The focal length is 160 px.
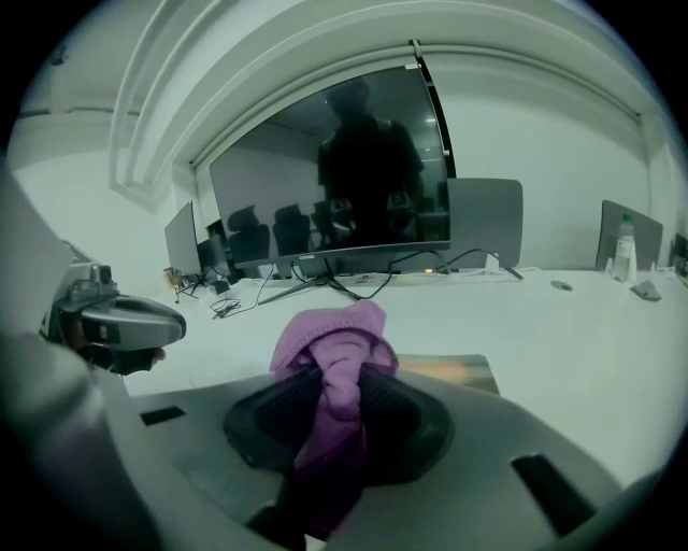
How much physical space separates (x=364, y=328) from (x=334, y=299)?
29.4 cm

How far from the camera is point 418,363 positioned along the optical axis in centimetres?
17.4

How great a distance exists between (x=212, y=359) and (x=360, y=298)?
0.32 meters

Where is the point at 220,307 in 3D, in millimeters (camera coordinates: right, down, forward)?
(-386, 86, 438)

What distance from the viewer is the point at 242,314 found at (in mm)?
389

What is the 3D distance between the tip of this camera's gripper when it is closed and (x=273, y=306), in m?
0.35

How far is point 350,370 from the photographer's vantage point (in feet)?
0.29

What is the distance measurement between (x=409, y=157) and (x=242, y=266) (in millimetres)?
529

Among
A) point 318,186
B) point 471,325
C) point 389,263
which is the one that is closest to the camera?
point 471,325

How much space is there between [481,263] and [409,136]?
0.36 meters

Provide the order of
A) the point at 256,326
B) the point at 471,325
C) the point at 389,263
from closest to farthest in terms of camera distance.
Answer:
the point at 471,325 < the point at 256,326 < the point at 389,263

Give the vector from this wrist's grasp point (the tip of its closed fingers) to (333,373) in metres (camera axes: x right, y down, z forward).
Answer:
(0.001, 0.003, -0.017)

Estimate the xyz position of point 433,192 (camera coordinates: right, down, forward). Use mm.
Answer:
(153, -149, 237)

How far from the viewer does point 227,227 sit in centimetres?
43.3

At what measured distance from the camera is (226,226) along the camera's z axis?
43.4cm

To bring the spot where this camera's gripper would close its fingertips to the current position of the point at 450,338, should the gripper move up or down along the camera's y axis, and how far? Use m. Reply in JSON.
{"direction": "down", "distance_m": 0.031}

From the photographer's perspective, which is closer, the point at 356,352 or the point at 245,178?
the point at 356,352

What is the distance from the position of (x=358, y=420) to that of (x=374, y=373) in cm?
4.8

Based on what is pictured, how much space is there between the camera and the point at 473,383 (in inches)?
5.02

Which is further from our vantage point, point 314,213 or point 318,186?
point 314,213

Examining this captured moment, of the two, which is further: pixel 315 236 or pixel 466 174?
pixel 466 174

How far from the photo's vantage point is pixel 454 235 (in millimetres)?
364

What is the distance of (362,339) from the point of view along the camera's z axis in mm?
96

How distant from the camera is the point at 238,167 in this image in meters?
0.34

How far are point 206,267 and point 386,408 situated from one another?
42.74 inches

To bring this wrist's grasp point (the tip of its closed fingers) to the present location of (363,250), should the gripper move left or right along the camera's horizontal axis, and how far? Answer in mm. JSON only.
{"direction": "right", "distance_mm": 48}

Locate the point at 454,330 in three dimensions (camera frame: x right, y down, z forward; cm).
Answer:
(16.7, 7.7, 21.3)
